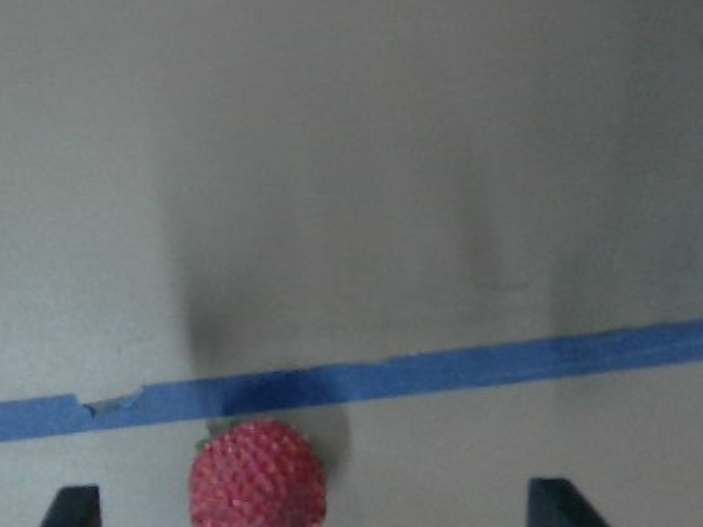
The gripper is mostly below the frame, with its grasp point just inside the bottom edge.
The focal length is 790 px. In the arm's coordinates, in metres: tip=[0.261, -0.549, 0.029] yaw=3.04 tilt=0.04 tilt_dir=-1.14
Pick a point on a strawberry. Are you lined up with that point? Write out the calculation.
Strawberry: pixel (257, 497)
Going straight down, the gripper lands at: (309, 494)
Offset right in the image ≈ -0.010 m
Offset up in the image ≈ 0.001 m
Image right, in the arm's axes = (cos(yaw), sin(yaw)) = (cos(3.04), sin(3.04)) = (-0.995, 0.101)
Image up, in the arm's axes = (-sin(yaw), cos(yaw)) = (-0.101, -0.995)
Move = offset right * image right + offset up * image up = -0.010 * (-0.995, 0.101) + 0.001 * (-0.101, -0.995) = (0.010, -0.002) m
New position = tip + move = (0.261, -0.549) + (0.010, -0.002) = (0.271, -0.551) m
Distance to move = sqrt(0.010^2 + (-0.002)^2) = 0.010 m
Lined up (within 0.02 m)? 0.010 < 0.02, so yes
